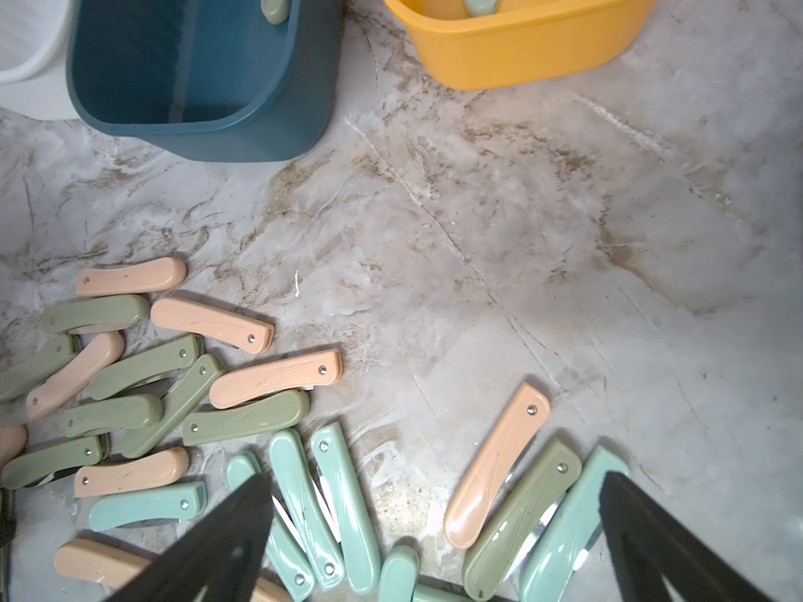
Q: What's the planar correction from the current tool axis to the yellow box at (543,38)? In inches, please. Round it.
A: Right by 2 inches / up by 5 inches
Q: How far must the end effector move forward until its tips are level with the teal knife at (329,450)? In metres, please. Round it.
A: About 0.09 metres
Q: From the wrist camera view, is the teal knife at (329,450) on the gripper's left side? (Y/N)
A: Y
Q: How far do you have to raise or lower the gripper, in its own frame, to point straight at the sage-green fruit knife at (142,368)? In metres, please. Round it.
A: Down by 0.07 metres
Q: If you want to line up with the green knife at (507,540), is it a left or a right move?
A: Right
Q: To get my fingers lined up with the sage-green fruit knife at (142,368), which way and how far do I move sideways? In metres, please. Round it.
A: Left by 0.22 metres
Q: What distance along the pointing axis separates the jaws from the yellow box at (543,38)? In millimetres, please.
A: About 148 millimetres
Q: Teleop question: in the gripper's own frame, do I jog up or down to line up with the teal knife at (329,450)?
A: Down
